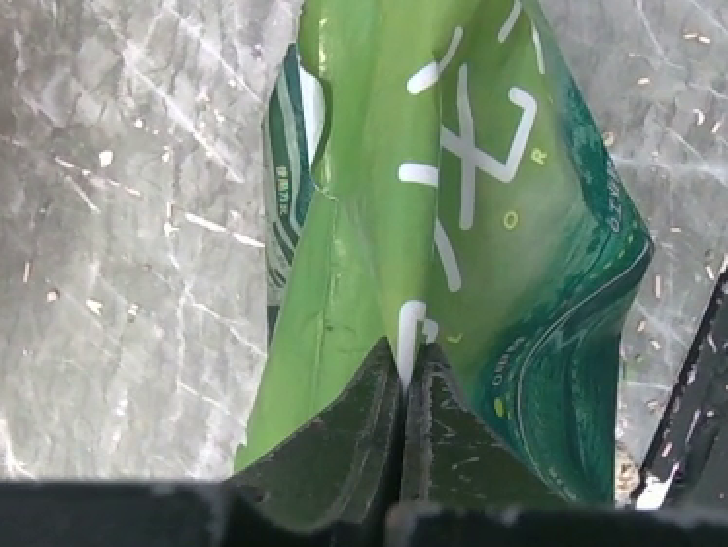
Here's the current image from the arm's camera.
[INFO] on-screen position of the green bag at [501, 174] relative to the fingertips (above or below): above
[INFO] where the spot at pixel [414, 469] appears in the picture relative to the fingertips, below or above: below
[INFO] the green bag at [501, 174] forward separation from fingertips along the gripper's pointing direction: 3.0 centimetres
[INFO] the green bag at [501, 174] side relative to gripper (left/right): right
